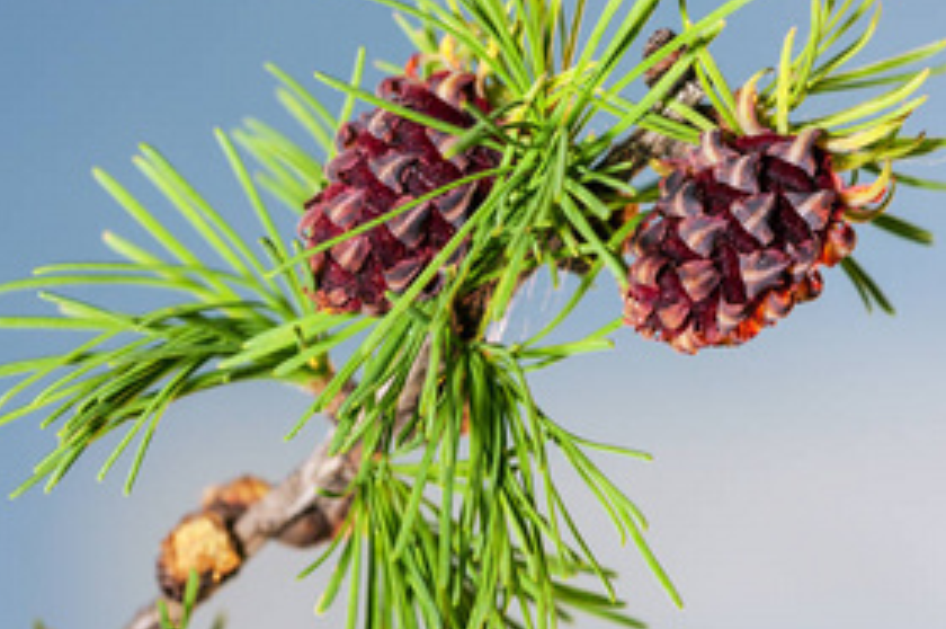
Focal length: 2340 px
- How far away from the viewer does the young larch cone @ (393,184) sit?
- Around 216 mm
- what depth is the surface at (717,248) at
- Around 208 mm
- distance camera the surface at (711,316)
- Around 210 mm
